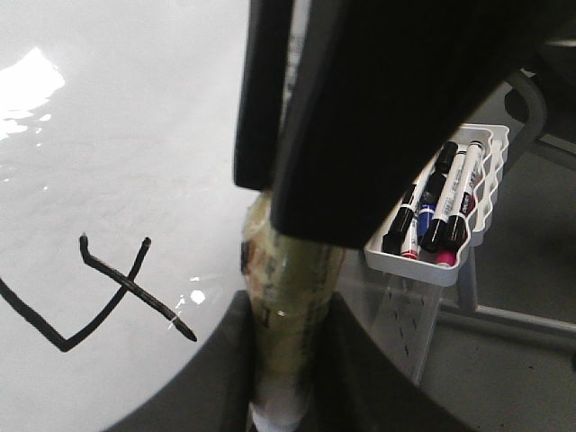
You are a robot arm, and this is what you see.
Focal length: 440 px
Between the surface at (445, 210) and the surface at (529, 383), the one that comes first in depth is the surface at (445, 210).
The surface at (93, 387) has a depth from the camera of 6.7 in.
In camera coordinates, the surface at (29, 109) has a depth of 8.0 in.
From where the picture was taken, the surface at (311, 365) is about 4.3 in away.
